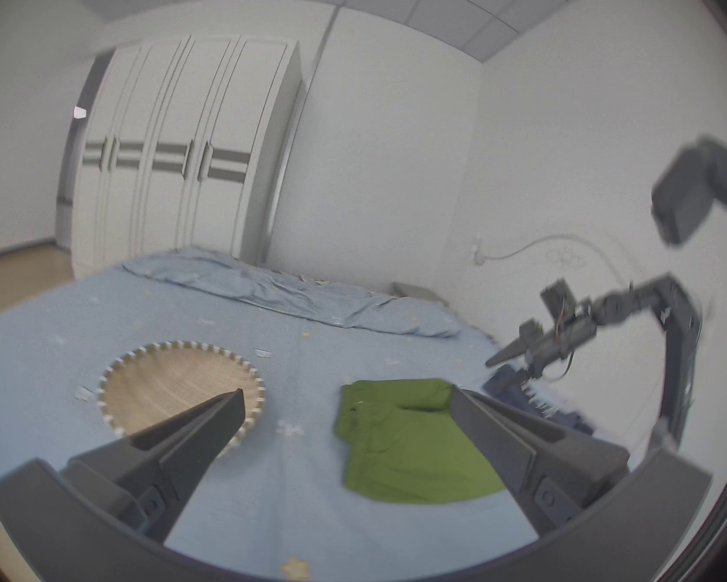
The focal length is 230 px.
Is it the spot at (x=509, y=196) or the spot at (x=418, y=274) that's farther from the camera?
a) the spot at (x=509, y=196)
b) the spot at (x=418, y=274)
b
Is it the spot at (x=238, y=194) or the spot at (x=249, y=389) that's farther from the camera?
a) the spot at (x=249, y=389)
b) the spot at (x=238, y=194)
b
Is it the spot at (x=484, y=115) or the spot at (x=178, y=163) that's farther from the camera?
a) the spot at (x=484, y=115)
b) the spot at (x=178, y=163)
a
Next, the distance between the spot at (x=238, y=194) and the spot at (x=418, y=274).
a) 160.6 cm
b) 651.1 cm
c) 1311.0 cm
d) 323.4 cm
a
What's the distance between the spot at (x=249, y=389) and the spot at (x=326, y=291)?
a) 154.4 cm
b) 70.4 cm
b
Is the spot at (x=326, y=291) in excess of 200 cm from the lens?
a) No
b) Yes
a
In three-dimensional space, how far apart are the spot at (x=509, y=196) and the spot at (x=484, y=115)?
a) 24.6 cm
b) 197.7 cm
c) 98.7 cm
d) 49.3 cm
c
